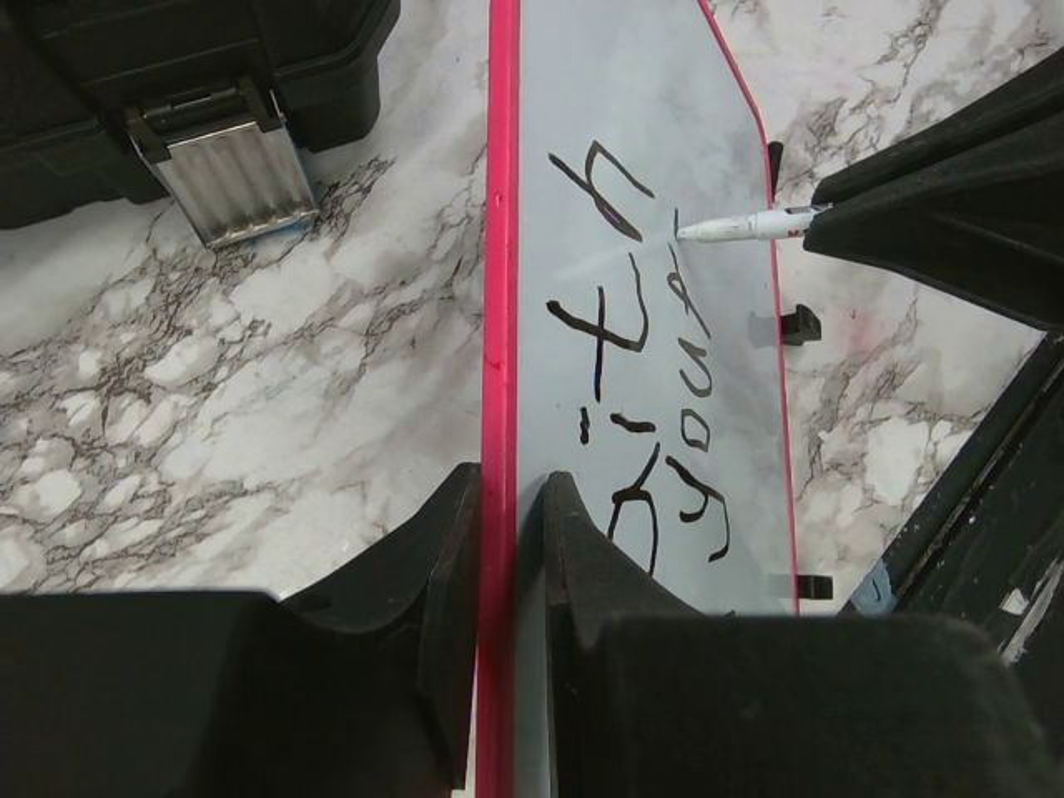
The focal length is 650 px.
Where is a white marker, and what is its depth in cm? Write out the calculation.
Position in the image: (785, 223)
Edges: (677, 234), (812, 220)
Size in the image = sqrt((812 - 677)^2 + (234 - 220)^2) = 136 px
Real size ≈ 4.8 cm
Distance from the camera = focal length * real size / size in the image = 650 * 4.8 / 136 = 22.9 cm
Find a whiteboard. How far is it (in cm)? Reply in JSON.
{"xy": [652, 366], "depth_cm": 20.8}
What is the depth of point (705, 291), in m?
0.263
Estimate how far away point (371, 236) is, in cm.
37.5
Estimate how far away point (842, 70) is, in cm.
44.5
